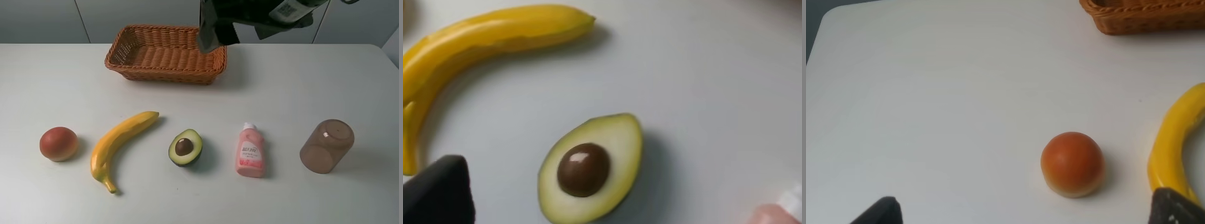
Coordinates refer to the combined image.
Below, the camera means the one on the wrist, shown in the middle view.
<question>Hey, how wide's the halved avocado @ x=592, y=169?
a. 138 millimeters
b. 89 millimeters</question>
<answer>b</answer>
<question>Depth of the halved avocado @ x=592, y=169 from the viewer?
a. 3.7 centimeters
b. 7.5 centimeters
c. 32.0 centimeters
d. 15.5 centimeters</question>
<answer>c</answer>
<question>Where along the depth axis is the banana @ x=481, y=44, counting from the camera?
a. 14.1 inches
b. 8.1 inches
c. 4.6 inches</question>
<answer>a</answer>
